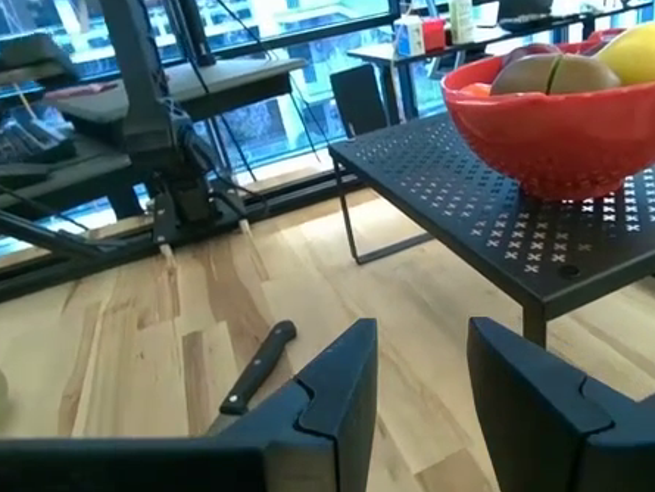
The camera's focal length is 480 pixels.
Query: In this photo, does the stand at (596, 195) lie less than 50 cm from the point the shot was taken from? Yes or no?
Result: Yes
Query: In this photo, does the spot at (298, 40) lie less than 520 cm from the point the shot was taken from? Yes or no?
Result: Yes
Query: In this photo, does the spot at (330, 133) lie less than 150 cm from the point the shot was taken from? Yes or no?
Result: No
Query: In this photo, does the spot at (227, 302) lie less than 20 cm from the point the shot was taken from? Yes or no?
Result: No
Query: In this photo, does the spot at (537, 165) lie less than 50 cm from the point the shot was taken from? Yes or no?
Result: Yes
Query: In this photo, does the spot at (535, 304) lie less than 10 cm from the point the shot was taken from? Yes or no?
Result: No
